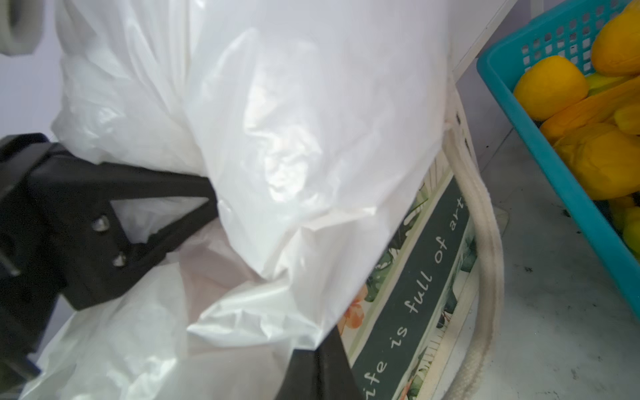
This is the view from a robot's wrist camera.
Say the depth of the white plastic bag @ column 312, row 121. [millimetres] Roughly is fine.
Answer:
56 mm
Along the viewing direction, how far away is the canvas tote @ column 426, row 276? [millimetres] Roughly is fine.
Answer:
188 mm
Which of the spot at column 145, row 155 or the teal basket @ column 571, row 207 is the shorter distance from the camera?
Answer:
the spot at column 145, row 155
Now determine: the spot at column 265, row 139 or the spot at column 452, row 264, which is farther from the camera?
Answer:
the spot at column 452, row 264
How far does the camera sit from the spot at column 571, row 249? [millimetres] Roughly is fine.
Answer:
226 mm
